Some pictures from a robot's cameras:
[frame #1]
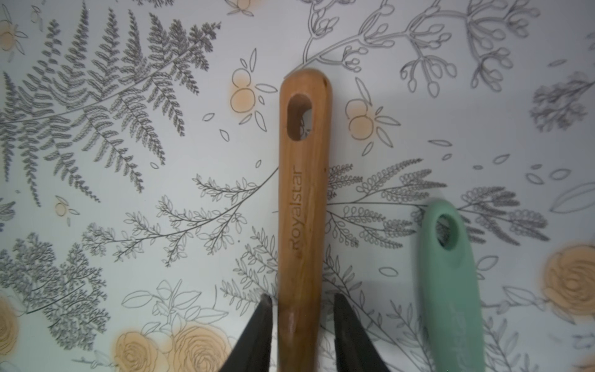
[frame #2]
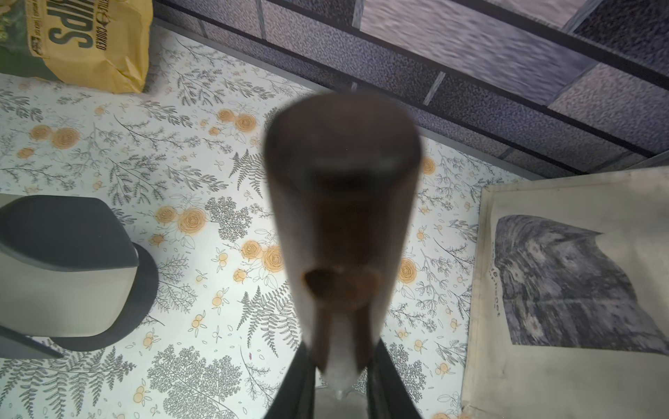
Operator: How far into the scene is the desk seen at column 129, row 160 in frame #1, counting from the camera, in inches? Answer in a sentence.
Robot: The camera is separated from the desk seen at column 129, row 160 in frame #1 by 4.4 inches.
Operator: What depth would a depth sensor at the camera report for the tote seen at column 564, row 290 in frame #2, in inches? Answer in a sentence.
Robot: The tote seen at column 564, row 290 in frame #2 appears at a camera distance of 9.3 inches.
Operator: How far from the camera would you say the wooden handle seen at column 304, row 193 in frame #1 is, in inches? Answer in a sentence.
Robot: The wooden handle seen at column 304, row 193 in frame #1 lies at roughly 3.2 inches from the camera.
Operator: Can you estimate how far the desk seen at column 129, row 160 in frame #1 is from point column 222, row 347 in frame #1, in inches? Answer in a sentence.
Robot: The distance from point column 222, row 347 in frame #1 to the desk seen at column 129, row 160 in frame #1 is 4.1 inches.
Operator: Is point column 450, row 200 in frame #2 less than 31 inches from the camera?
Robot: Yes.
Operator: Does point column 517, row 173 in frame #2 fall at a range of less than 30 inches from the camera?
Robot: Yes.
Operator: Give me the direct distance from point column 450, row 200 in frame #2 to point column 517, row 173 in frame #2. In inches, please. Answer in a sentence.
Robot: Point column 450, row 200 in frame #2 and point column 517, row 173 in frame #2 are 7.7 inches apart.
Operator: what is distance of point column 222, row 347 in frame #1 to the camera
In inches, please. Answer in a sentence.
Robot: Point column 222, row 347 in frame #1 sits 4.2 inches from the camera.
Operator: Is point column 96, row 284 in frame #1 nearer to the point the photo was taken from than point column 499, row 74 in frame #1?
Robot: No.
